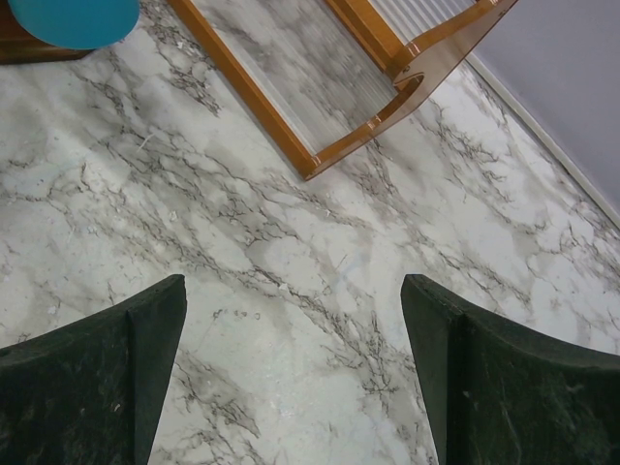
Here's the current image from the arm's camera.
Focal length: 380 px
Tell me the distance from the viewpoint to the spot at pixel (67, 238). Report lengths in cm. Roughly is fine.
32

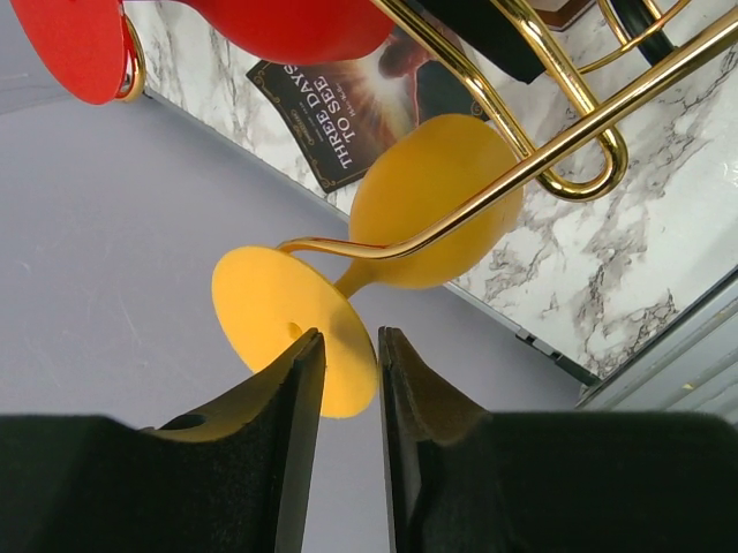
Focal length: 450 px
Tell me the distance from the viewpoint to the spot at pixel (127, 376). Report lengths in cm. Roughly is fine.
37

